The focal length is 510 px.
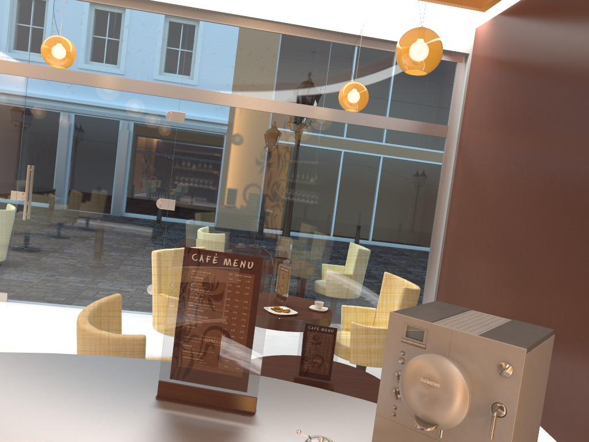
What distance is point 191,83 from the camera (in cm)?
577

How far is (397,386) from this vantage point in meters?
1.05

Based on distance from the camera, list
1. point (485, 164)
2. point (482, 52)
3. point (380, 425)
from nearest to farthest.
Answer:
point (380, 425) < point (485, 164) < point (482, 52)

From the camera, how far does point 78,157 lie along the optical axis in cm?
569

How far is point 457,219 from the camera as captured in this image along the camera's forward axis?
5901 millimetres

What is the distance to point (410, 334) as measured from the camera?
40.8 inches

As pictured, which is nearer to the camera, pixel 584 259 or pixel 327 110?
pixel 584 259

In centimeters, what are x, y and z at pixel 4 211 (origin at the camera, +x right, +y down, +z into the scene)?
(-320, -10, 564)

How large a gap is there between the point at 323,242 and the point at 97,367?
15.6 feet

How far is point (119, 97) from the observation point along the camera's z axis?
5.69m

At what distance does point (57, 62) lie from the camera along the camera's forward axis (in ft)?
15.1

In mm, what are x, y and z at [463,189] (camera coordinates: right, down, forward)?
(1933, -359, 5842)

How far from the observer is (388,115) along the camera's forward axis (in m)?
6.06

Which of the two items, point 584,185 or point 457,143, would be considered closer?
point 584,185

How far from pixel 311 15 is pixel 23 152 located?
3541 mm

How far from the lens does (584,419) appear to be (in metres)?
3.37

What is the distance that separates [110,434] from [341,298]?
5200 millimetres

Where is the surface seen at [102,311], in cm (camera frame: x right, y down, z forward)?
(-94, 44, 250)

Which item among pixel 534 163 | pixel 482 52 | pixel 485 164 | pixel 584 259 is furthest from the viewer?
pixel 482 52

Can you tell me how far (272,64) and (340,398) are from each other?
4997mm

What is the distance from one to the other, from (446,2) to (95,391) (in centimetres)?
549

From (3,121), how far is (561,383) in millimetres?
5893
